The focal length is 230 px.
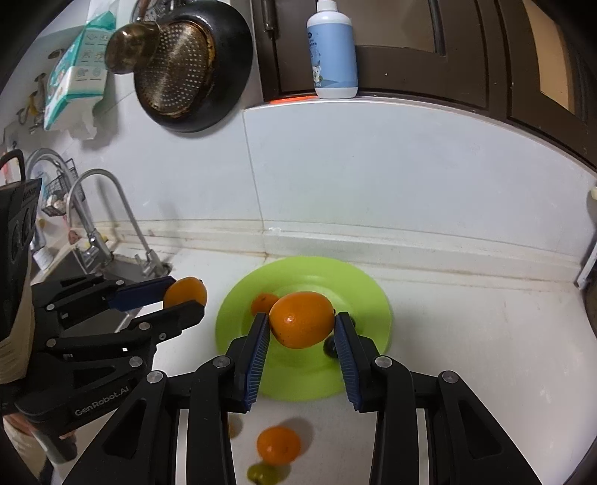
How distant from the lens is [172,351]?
25.9cm

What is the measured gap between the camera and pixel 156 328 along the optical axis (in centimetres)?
10.5

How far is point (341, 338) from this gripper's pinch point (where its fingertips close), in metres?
0.034

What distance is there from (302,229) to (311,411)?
266 mm

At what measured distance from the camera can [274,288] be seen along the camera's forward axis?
32.7 centimetres

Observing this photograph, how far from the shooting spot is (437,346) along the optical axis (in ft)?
0.764

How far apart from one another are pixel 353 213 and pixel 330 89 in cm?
18.0

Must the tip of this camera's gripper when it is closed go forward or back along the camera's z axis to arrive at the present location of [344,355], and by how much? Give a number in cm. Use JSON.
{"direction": "back", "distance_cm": 3.6}

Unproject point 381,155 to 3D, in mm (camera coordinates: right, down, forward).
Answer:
(102, -130, 264)

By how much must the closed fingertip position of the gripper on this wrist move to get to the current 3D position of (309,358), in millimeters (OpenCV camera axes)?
(8, 77, 111)

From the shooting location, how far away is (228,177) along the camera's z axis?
34.0 cm

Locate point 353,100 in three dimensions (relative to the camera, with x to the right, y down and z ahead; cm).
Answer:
(6.2, -19.0, 22.9)

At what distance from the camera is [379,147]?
258 mm

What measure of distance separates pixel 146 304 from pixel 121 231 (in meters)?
0.554

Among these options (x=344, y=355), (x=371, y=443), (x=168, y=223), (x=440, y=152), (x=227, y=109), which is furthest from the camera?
(x=168, y=223)

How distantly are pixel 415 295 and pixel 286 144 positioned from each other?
277 mm

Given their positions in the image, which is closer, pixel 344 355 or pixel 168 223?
pixel 344 355

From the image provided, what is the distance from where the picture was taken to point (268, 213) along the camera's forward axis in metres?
0.368

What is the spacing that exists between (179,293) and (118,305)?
0.050 m

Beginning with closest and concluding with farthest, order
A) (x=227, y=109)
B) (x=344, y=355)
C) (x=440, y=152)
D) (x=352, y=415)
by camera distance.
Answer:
(x=344, y=355)
(x=352, y=415)
(x=440, y=152)
(x=227, y=109)

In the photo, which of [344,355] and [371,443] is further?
[371,443]

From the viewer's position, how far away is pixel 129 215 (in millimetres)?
318

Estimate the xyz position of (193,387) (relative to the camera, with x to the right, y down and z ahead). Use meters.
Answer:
(-0.036, 0.043, 0.061)

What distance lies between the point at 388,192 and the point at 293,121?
159 millimetres

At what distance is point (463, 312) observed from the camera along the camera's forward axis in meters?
0.262

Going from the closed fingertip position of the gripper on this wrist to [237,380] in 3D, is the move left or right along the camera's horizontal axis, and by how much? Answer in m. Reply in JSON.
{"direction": "left", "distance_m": 0.024}

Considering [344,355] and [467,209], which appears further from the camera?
[467,209]
